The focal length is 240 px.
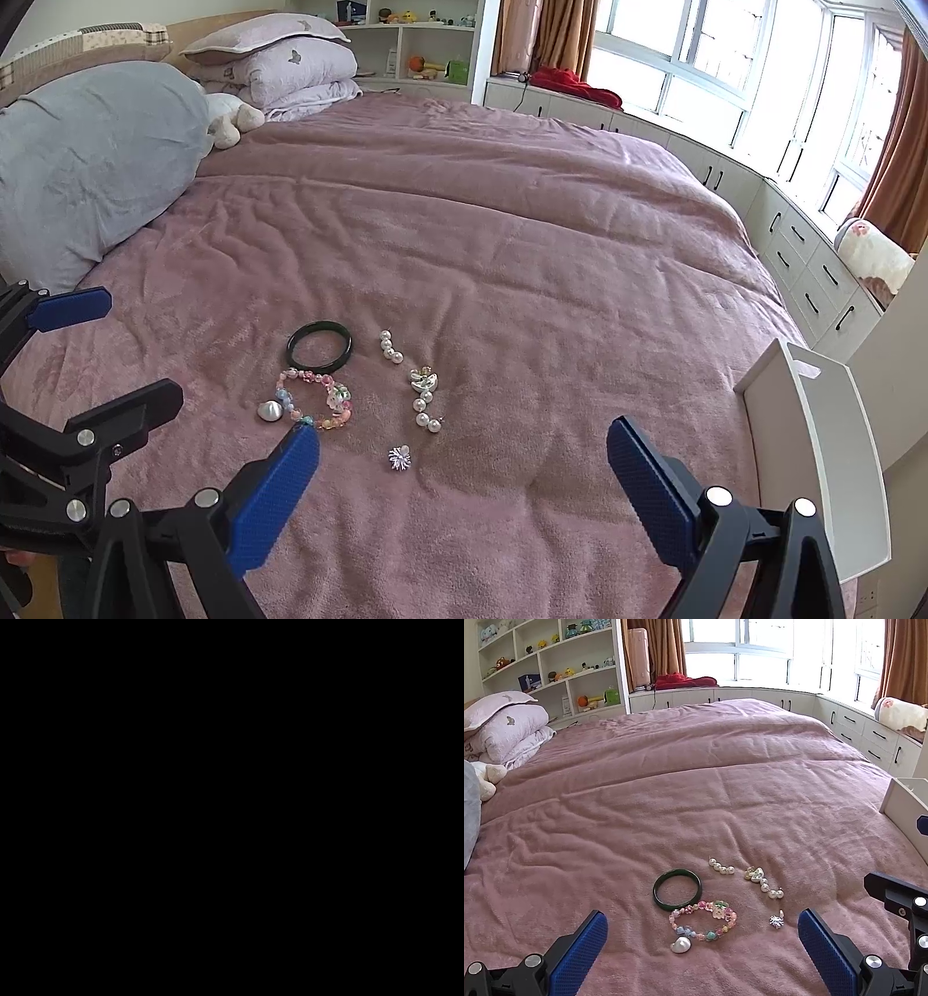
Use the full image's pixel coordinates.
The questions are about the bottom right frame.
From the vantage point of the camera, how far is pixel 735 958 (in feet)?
0.764

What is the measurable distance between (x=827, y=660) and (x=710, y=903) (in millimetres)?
3313

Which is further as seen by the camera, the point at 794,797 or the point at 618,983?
the point at 794,797

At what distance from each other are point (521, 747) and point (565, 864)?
975mm

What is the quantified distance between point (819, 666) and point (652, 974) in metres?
3.407

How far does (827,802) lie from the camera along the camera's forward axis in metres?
0.493

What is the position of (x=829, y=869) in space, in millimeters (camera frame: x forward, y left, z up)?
(332, -219, -94)

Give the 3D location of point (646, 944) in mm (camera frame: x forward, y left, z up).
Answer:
(262, 66, -173)

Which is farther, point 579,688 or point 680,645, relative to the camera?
point 680,645

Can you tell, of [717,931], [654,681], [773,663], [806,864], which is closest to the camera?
[717,931]

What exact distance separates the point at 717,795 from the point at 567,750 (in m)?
0.856

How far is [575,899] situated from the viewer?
0.324 meters

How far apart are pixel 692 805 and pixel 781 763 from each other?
33.2 centimetres

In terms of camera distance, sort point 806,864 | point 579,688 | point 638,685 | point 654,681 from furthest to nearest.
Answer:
point 654,681 > point 638,685 > point 579,688 > point 806,864

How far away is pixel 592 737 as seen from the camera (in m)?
1.092

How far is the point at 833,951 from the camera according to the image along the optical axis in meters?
0.068

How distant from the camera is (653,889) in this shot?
1.089 ft

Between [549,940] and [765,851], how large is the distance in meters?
0.372

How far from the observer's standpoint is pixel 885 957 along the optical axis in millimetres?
182

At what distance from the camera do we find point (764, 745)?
740 mm

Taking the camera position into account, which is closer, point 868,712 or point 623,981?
point 623,981

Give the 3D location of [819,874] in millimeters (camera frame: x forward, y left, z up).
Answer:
(327, -195, -100)

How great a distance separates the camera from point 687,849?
1.317 ft
